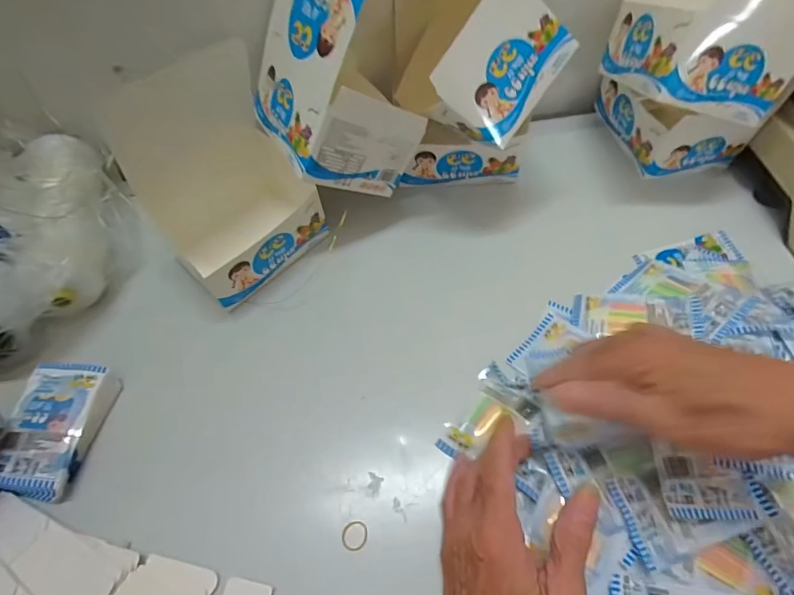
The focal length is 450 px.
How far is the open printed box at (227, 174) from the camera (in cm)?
43.8
